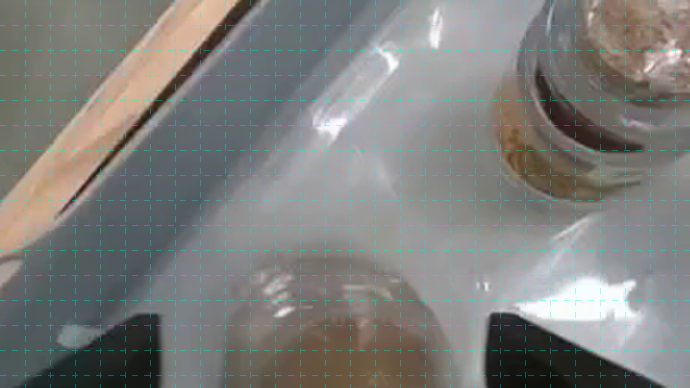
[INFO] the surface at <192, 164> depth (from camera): 0.170 metres.
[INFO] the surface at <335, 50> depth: 0.186 metres.
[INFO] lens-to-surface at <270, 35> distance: 0.167 metres.
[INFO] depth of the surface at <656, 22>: 0.120 metres.
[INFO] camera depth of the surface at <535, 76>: 0.131 metres.
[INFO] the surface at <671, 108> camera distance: 0.123 metres.
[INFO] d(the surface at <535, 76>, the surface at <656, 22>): 0.020 metres.
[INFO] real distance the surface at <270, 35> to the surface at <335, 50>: 0.024 metres.
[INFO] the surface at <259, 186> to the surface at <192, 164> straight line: 0.019 metres.
